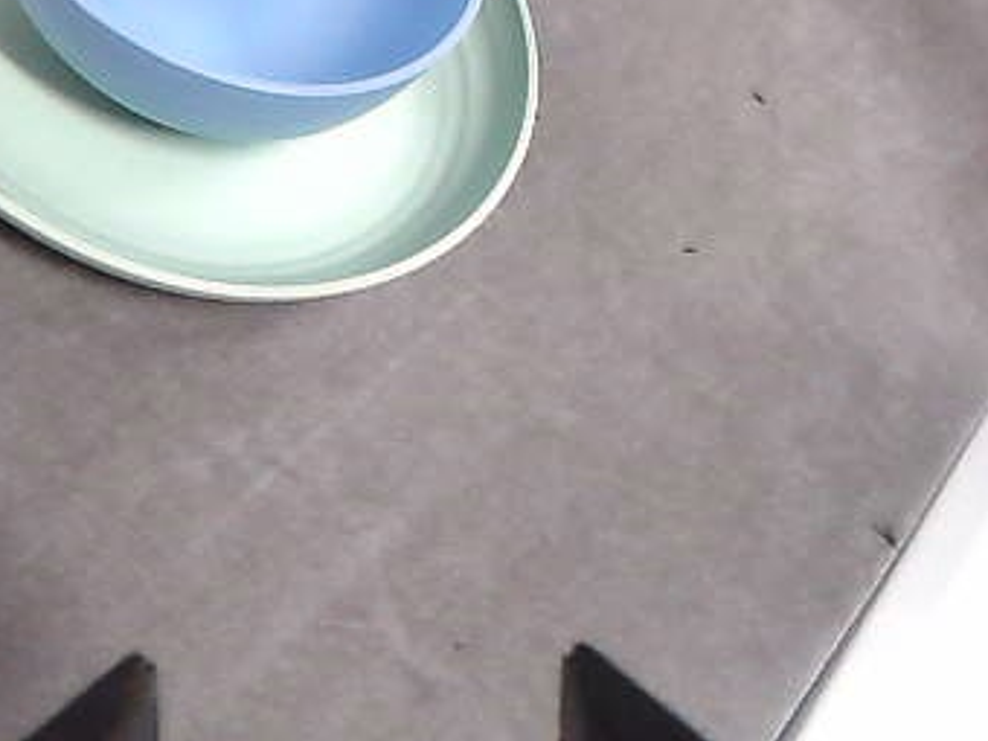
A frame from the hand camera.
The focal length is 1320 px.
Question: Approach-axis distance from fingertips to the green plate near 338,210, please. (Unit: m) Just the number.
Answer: 0.265

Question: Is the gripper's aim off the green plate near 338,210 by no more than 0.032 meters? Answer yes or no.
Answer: yes

